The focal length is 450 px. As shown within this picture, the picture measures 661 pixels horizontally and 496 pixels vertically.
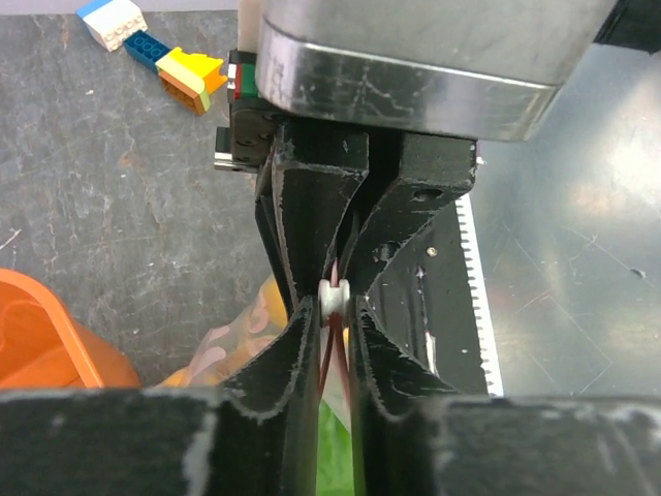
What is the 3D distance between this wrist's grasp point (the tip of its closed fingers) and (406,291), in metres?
0.327

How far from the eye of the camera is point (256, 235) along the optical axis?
19.48 inches

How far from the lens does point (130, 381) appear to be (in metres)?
0.363

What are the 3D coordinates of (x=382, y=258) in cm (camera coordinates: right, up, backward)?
(1.7, -0.4, -14.6)

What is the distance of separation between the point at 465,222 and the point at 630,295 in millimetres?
188

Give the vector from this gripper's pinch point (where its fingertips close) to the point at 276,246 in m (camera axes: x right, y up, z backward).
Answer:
(-0.024, 0.020, -0.039)

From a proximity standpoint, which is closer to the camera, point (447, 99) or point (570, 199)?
point (447, 99)

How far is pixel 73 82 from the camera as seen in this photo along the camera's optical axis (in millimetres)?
586

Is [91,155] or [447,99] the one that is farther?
[91,155]

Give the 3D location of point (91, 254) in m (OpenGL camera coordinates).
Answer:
(-0.258, -0.007, -0.485)

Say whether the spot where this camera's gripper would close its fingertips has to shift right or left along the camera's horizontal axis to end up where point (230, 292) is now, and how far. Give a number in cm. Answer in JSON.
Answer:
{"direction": "left", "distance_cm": 10.5}

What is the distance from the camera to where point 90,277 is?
475 millimetres

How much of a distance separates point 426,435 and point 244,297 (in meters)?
0.446

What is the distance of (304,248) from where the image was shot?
0.136 m

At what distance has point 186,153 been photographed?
1.771ft

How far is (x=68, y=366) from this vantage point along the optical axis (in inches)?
16.32

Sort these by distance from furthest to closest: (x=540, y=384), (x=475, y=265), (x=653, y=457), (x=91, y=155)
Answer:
(x=91, y=155) > (x=475, y=265) > (x=540, y=384) > (x=653, y=457)

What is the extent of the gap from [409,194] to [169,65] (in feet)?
1.755

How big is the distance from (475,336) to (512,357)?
0.134ft

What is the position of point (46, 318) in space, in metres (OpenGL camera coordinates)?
(-0.227, -0.057, -0.359)

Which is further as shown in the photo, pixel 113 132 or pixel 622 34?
pixel 113 132

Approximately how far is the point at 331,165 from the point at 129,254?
0.442 meters

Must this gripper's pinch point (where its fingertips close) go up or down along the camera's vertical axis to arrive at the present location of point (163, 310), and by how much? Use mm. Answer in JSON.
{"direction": "down", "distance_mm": 45}

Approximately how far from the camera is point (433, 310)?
1.495ft

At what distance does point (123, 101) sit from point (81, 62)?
97 millimetres

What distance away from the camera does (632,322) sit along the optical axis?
44.9 centimetres

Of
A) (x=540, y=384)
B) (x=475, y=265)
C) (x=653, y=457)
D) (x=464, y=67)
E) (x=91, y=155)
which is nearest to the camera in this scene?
(x=653, y=457)
